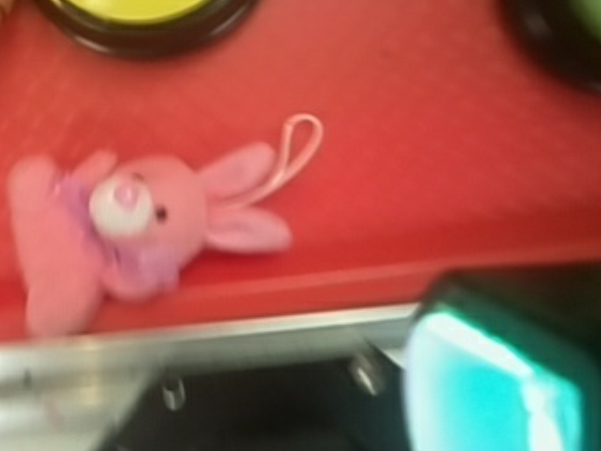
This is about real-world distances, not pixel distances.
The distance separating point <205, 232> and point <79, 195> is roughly 4.1 centimetres.
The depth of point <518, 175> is 21.1 centimetres.
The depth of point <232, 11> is 17.6 centimetres.
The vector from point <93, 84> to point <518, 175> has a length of 14.7 centimetres.
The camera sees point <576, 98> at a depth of 21.1 centimetres.
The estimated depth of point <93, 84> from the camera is 18.7 centimetres.
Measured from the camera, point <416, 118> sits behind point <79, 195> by 3.2 centimetres.
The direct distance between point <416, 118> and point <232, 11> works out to 7.2 centimetres.
